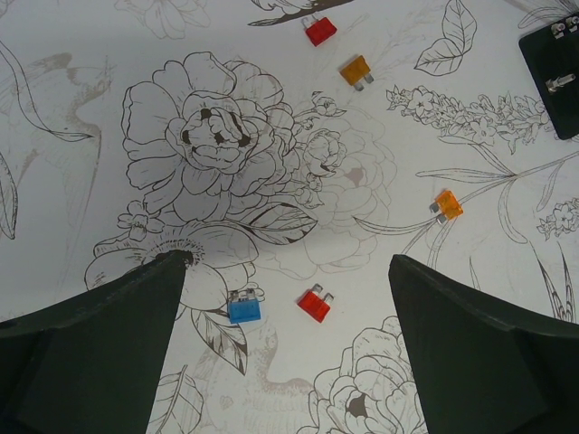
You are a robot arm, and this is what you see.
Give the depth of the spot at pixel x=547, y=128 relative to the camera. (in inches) Approximately 10.7 in.
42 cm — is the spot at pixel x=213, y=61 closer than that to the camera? Yes.
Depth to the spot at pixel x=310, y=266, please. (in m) Approximately 0.232 m.
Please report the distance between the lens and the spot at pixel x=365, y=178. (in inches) Approximately 9.5 in.
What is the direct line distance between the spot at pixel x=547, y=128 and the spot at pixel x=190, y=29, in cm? Approximately 27.3 cm.
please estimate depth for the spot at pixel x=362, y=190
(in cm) Approximately 24.1 cm.
